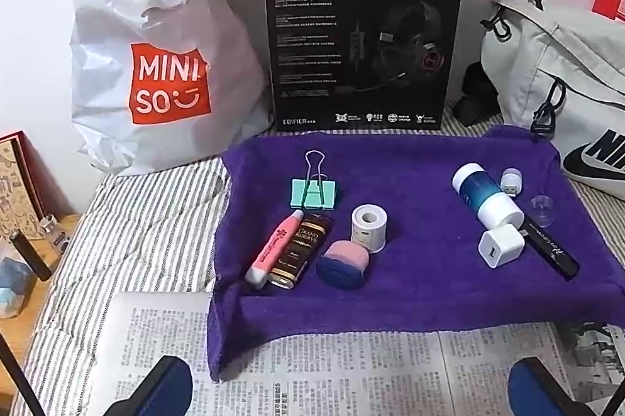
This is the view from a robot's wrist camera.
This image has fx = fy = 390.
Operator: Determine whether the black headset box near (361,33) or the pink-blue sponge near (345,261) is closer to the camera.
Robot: pink-blue sponge
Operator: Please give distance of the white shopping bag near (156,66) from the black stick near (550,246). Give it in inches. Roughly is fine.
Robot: 16
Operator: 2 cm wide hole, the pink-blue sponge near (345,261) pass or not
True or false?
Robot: false
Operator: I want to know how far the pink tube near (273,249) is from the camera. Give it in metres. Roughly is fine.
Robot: 0.31
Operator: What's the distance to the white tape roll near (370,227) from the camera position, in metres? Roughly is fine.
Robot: 0.31
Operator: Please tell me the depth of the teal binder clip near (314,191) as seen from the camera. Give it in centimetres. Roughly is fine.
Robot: 36
